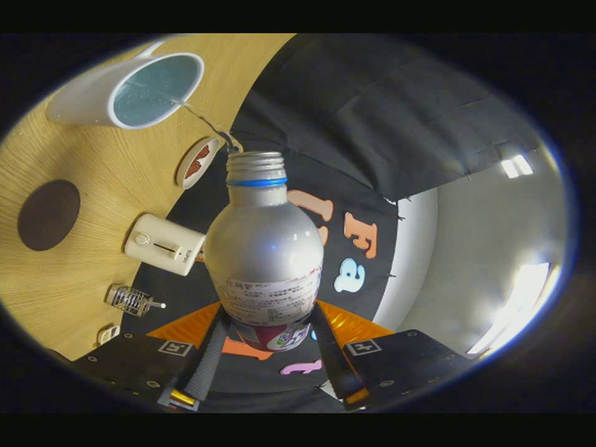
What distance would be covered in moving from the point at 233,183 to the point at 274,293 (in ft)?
0.209

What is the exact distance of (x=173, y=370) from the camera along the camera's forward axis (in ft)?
0.151

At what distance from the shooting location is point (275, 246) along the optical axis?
8.8cm

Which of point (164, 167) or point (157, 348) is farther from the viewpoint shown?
point (164, 167)

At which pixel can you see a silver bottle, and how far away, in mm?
(264,248), 87 mm

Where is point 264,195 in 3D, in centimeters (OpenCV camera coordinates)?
(-1.5, -1.5, 9.1)

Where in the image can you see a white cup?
[130, 93]

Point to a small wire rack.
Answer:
(130, 299)

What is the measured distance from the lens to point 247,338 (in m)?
0.119

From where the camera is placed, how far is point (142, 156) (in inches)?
9.56

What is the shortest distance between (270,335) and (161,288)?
73.4 centimetres

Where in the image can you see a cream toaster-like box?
[164, 244]

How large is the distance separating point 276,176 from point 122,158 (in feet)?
0.850

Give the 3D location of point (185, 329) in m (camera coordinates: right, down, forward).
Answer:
(-0.061, 0.070, 0.088)

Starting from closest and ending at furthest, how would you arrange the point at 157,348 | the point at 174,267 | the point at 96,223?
the point at 157,348 → the point at 96,223 → the point at 174,267

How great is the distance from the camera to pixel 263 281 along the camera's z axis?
8.9 centimetres

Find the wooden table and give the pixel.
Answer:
(66, 298)

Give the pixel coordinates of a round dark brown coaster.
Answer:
[49, 214]

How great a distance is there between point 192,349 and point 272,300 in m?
0.049

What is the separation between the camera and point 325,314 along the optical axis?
0.383ft

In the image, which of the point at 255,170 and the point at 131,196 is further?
the point at 131,196

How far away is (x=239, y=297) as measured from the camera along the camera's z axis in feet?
0.313

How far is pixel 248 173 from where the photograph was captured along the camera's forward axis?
86mm
